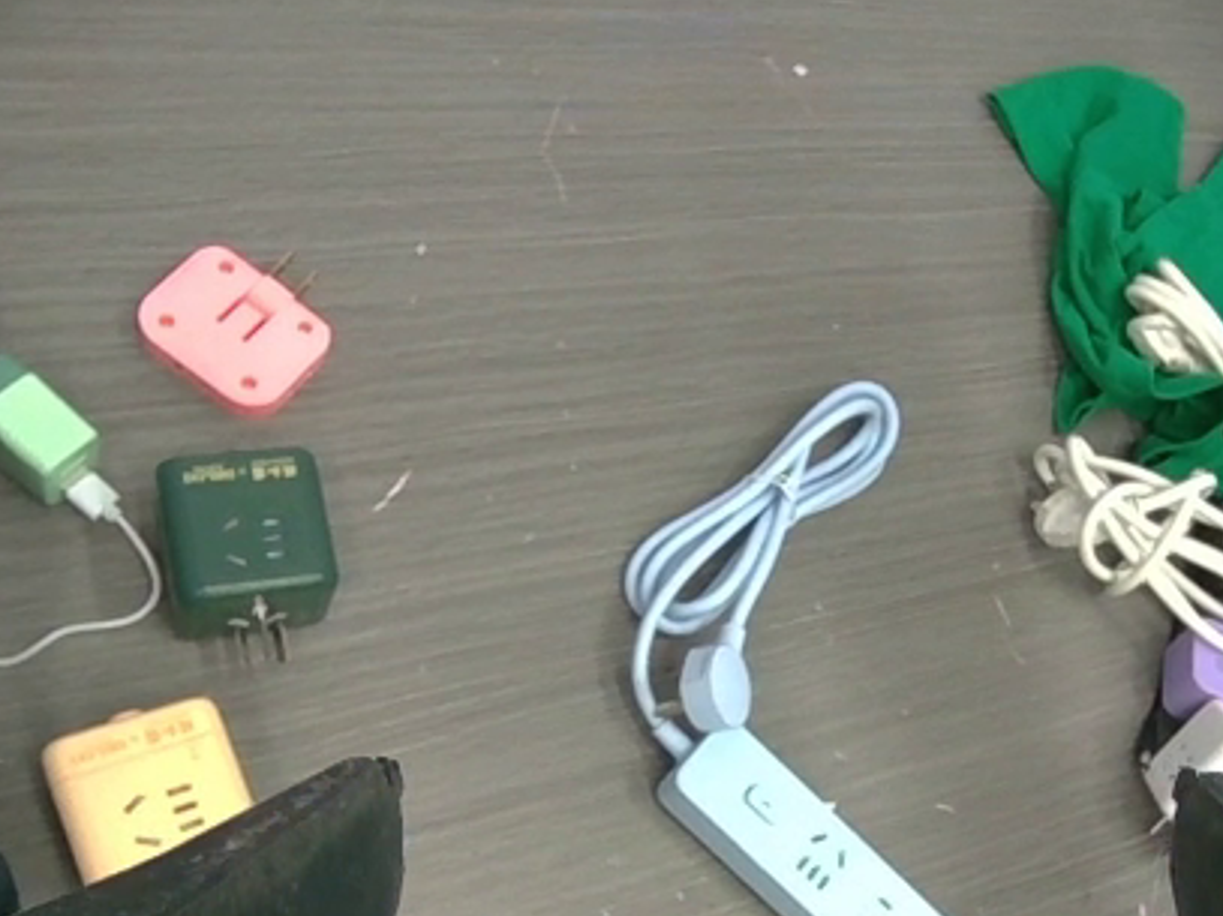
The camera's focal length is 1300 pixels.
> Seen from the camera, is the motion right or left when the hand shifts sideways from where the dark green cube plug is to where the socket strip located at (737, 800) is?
right
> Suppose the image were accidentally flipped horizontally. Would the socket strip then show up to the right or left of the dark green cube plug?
left
